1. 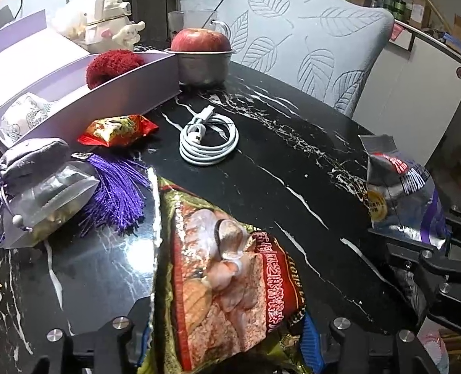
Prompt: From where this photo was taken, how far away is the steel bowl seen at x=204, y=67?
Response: 269 mm

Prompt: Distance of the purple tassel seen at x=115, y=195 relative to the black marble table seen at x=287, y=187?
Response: 128 mm

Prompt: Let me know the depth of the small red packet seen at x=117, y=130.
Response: 176 mm

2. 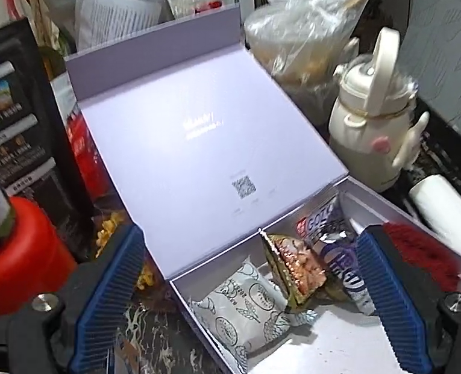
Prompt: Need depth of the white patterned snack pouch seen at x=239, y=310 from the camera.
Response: 305 mm

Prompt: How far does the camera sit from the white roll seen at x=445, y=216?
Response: 367 mm

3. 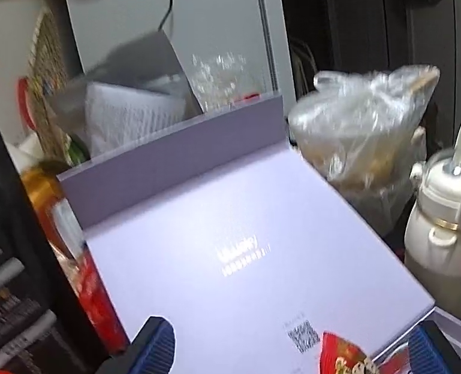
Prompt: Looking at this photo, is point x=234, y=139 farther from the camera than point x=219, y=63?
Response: No

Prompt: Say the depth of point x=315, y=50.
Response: 3507 mm

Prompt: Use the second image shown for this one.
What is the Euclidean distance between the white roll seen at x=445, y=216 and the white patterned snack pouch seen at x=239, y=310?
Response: 248 mm

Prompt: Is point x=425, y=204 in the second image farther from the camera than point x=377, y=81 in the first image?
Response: No

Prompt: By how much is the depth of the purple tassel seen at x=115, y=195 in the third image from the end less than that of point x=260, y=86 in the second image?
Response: 271 mm

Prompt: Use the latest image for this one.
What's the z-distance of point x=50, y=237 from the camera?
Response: 416 mm

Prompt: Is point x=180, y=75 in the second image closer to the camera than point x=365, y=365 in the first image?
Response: No

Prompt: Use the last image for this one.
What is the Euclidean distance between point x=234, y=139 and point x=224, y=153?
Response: 16 mm

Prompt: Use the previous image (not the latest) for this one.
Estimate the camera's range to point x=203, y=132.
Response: 388 mm

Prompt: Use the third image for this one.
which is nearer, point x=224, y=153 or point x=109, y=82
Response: Point x=224, y=153

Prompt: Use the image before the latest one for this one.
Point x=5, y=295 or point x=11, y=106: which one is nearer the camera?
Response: Point x=5, y=295

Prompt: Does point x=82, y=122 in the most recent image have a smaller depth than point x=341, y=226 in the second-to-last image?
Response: No

